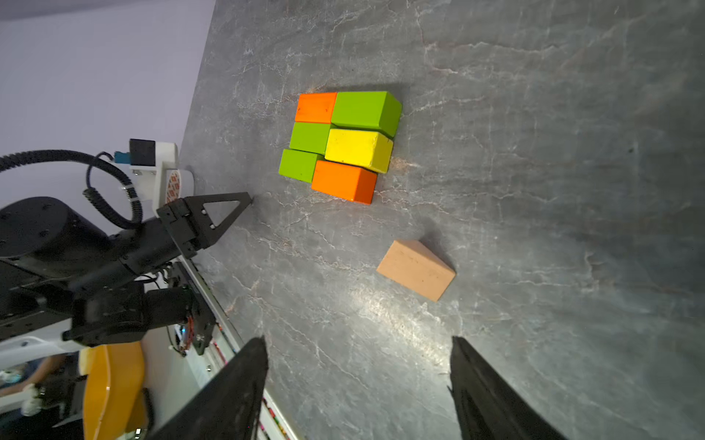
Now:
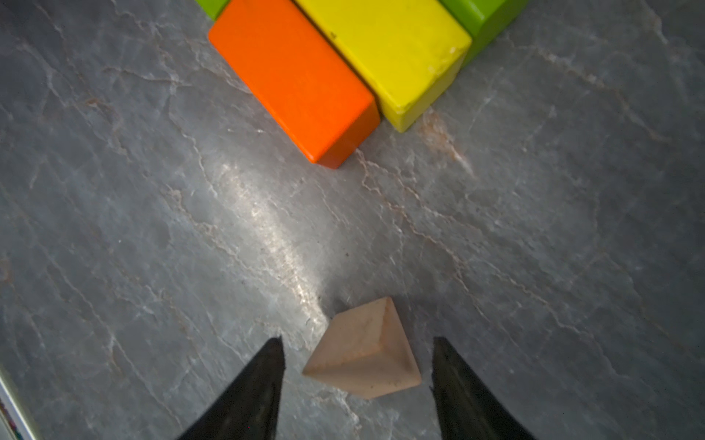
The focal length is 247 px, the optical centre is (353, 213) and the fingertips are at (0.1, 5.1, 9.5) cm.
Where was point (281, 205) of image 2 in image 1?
[358, 233]
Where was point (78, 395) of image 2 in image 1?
[311, 393]
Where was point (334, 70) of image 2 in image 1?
[346, 169]
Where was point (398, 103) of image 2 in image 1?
[367, 164]
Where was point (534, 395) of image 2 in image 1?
[516, 241]
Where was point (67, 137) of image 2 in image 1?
[279, 263]
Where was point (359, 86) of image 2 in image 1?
[355, 168]
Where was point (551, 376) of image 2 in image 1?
[517, 226]
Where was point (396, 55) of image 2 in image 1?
[360, 152]
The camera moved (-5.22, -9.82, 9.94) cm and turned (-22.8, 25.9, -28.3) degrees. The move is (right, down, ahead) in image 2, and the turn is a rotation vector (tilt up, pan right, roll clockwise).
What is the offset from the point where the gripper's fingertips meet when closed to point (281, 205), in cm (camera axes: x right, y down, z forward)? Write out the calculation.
In image 1: (358, 233)
Lens distortion: small
Without the rotation = (358, 233) rotated by (22.8, -25.9, 28.3) degrees = (255, 100)
Parallax in y = 100 - 205 = -105 px
Pixels from centre = 100 - 213 = -113 px
Depth = (focal length * move down - pixels from centre * move ahead) / parallax = (247 * (-9.82) - (-113) * 9.94) / (-105) = (-2425.54 - (-1123.22)) / (-105) = -1302.32 / (-105) = 12.4 cm
Right of the camera = (x - centre x) * depth / focal length = (281 - 353) * 12.4 / 247 = -3.6 cm
Down from the camera = (y - centre y) * depth / focal length = (205 - 213) * 12.4 / 247 = -0.4 cm
Offset = (right, down, depth) - fingertips = (-3.6, -0.4, 12.4) - (0.1, 5.1, 9.5) = (-3.7, -5.5, 2.9) cm
Would the fingertips close on that exact spot? no
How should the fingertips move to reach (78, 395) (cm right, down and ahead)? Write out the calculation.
In image 1: (311, 393)
Lens distortion: small
Without the rotation = (311, 393) rotated by (22.8, -25.9, 28.3) degrees = (130, 230)
Parallax in y = 230 - 395 = -165 px
Pixels from centre = 230 - 213 = 17 px
Depth = (focal length * move down - pixels from centre * move ahead) / parallax = (247 * (-9.82) - 17 * 9.94) / (-165) = (-2425.54 - 168.98) / (-165) = -2594.52 / (-165) = 15.7 cm
Right of the camera ~ -17.6 cm
Down from the camera ~ 10.8 cm
Offset = (right, down, depth) - fingertips = (-17.6, 10.8, 15.7) - (0.1, 5.1, 9.5) = (-17.7, 5.7, 6.2) cm
Would the fingertips close on that exact spot? no
